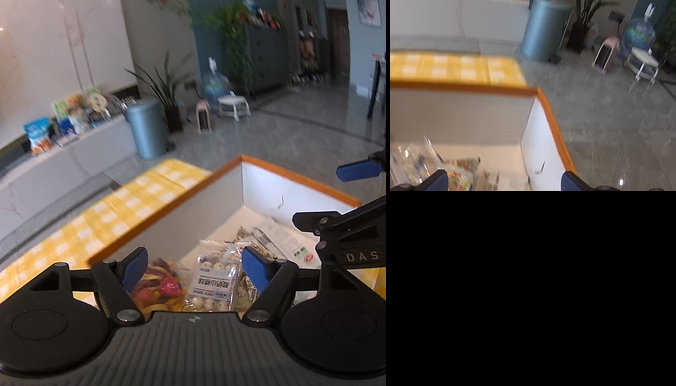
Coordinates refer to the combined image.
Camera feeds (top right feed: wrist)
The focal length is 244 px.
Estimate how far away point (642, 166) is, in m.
1.006
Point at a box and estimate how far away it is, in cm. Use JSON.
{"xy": [541, 139], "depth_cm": 29.9}
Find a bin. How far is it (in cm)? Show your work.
Location: (546, 29)
Endpoints: (526, 24), (563, 35)
Apparent size = √((563 - 526)² + (35 - 24)²) = 39 px
True size ≈ 23.4 cm
Depth = focal length · true size / apparent size = 244 · 23.4 / 39 = 146.4 cm
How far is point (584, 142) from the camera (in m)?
1.050
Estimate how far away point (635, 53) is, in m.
1.642
